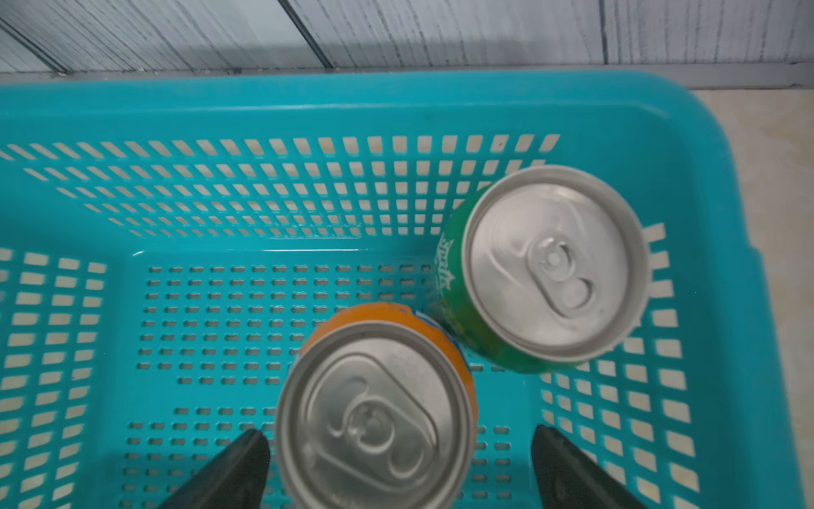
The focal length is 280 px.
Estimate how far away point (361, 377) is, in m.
0.08
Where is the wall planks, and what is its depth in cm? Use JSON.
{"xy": [440, 31], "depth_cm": 19.9}
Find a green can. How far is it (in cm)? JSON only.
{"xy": [546, 264], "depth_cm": 8.5}
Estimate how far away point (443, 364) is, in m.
0.08
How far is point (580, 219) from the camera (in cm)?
8.7
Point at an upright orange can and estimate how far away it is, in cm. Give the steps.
Location: (374, 409)
Edge pixels: (277, 406), (476, 406)
Apparent size = 476 − 277 = 199 px
True size ≈ 5.6 cm
Depth = focal length × true size ÷ apparent size = 280 × 5.6 ÷ 199 = 7.9 cm
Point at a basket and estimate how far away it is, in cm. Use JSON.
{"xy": [352, 101], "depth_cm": 11.3}
